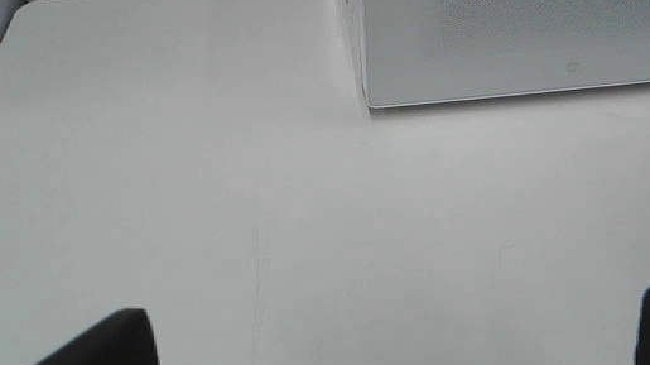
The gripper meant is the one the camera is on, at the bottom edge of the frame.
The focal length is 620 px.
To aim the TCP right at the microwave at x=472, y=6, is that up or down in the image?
Up

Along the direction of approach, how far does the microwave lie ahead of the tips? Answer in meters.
0.382 meters

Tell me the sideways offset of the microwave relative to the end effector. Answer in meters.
Right: 0.058 meters

